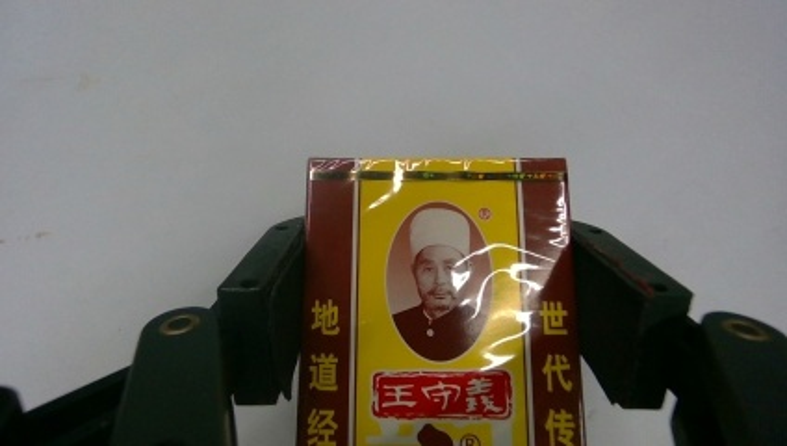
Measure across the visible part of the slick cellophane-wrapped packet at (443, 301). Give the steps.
True size ~ 5.6 cm
Edges: (305, 301), (574, 301)
Size in pixels = 574 - 305 = 269 px
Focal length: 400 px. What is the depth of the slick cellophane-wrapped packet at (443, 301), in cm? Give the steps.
Depth = focal length * true size / size in pixels = 400 * 5.6 / 269 = 8.3 cm
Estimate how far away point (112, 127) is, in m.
0.16
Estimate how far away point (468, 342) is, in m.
0.08
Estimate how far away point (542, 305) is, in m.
0.08
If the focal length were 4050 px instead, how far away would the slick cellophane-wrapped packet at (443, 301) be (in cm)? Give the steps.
Depth = focal length * true size / size in pixels = 4050 * 5.6 / 269 = 84.3 cm
